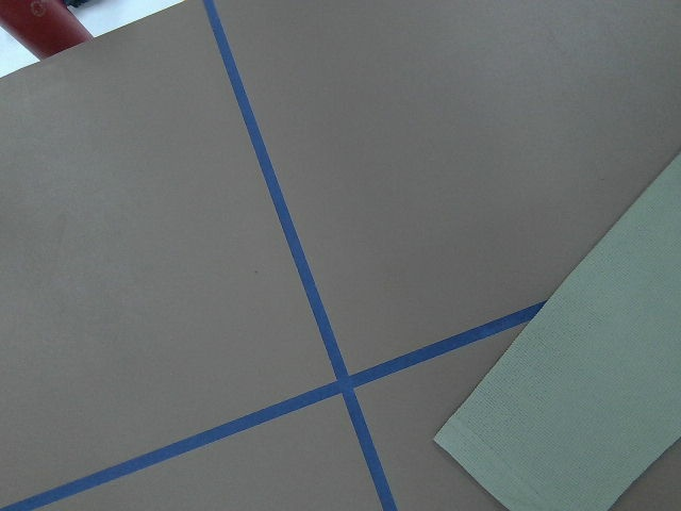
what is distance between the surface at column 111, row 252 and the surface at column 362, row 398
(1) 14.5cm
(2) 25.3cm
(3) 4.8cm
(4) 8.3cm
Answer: (2)
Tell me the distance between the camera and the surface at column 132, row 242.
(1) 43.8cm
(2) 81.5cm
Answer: (1)
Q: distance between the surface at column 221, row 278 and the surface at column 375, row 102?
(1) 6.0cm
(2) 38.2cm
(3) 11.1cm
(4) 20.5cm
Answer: (4)
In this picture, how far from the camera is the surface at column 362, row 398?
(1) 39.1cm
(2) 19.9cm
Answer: (1)
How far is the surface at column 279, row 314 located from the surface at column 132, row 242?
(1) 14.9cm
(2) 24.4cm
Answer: (1)
